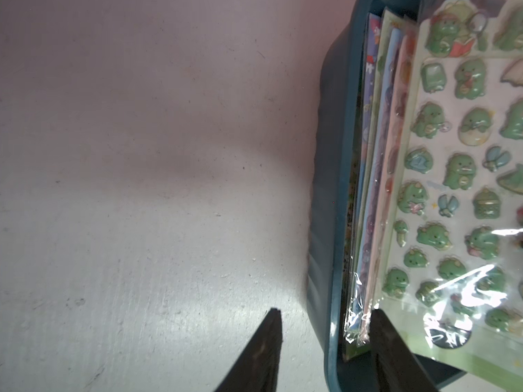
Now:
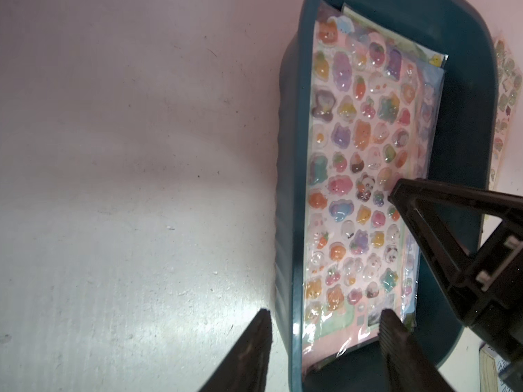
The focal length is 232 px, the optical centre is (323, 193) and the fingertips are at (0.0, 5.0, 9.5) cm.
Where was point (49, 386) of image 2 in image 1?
[112, 349]
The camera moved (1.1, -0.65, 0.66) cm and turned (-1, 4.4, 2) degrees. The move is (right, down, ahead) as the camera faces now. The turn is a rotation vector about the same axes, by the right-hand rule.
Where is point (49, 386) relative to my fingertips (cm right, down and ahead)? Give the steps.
In image 1: (112, 349)
Lens distortion: small
Without the rotation = (112, 349) rotated by (1, -4.4, -2) degrees = (86, 363)
Parallax in x = 86 - 49 = 37 px
Pixels from centre = 86 - 323 = -237 px
Depth = (focal length × move right - pixels from centre × move ahead) / parallax = (232 × 1.1 - (-237) × 0.66) / 37 = (255.2 - (-156.42)) / 37 = 411.62 / 37 = 11.1 cm
Right of the camera ≈ -13.2 cm
Down from the camera ≈ 8.7 cm
Offset = (right, down, depth) - fingertips = (-13.2, 8.7, 11.1) - (0.0, 5.0, 9.5) = (-13.2, 3.7, 1.6) cm
Would the fingertips close on that exact spot? no
